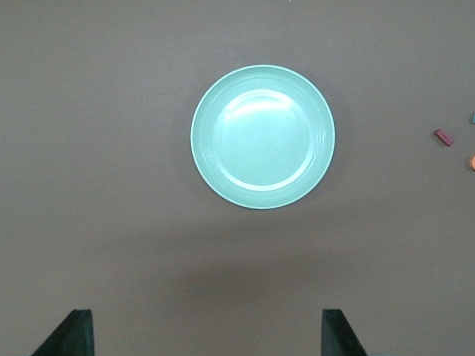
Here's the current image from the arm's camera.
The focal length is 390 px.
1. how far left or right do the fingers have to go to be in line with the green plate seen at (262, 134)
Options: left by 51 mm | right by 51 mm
right by 51 mm
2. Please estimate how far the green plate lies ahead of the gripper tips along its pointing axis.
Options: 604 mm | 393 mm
393 mm
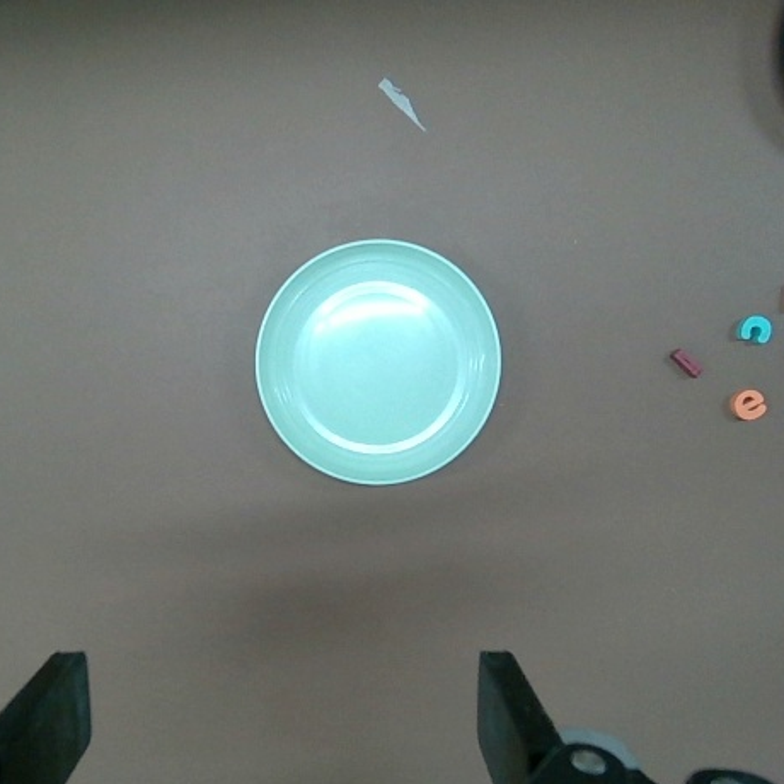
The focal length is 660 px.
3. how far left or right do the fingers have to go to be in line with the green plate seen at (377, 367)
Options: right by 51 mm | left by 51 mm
right by 51 mm
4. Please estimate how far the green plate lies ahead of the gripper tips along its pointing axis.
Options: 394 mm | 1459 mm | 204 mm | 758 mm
394 mm
